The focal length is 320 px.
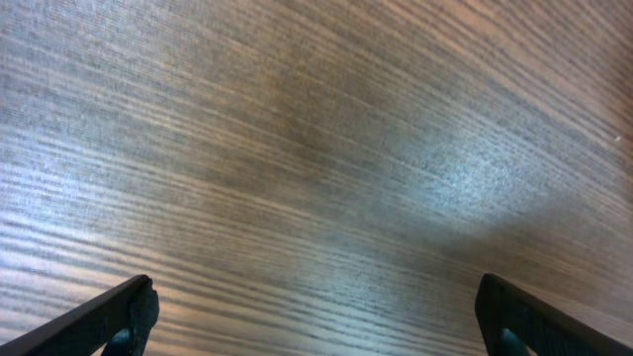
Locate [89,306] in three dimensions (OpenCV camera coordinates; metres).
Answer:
(-0.052, 0.029, 0.073)

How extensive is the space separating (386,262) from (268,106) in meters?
0.091

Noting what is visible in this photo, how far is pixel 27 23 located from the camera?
0.300 ft

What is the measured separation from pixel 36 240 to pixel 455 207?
169 millimetres

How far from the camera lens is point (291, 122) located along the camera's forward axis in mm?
118

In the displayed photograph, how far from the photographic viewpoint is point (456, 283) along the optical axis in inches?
6.62

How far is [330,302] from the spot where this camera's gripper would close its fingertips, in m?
0.065

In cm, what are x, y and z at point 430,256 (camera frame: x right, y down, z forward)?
(5.6, 3.8, 15.7)

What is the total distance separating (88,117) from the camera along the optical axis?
0.104 meters

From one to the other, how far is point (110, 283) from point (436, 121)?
14.7 centimetres

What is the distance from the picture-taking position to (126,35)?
97mm

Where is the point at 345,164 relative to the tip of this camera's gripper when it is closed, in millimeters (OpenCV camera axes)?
(12, -39, 34)

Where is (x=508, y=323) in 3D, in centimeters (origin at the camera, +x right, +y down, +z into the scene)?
(4.8, 3.7, 8.0)

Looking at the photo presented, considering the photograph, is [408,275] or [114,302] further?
[408,275]

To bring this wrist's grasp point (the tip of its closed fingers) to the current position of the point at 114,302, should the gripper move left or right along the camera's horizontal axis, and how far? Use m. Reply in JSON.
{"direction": "left", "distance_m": 0.048}

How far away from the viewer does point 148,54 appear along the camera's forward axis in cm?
10.1

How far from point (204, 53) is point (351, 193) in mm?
76

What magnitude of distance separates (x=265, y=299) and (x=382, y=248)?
5.8 cm

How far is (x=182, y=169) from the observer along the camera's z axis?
0.382ft

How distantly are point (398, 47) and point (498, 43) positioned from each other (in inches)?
1.66

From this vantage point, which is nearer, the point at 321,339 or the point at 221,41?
the point at 221,41

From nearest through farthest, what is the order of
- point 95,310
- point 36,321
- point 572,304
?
point 95,310 < point 36,321 < point 572,304

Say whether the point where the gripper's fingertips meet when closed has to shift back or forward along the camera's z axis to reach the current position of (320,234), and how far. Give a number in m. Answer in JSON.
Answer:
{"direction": "forward", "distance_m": 0.044}

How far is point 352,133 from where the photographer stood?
0.125 meters

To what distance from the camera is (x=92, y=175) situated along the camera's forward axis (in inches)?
4.36

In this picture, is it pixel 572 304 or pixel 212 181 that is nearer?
pixel 212 181

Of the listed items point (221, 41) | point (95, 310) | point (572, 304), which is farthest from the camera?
point (572, 304)
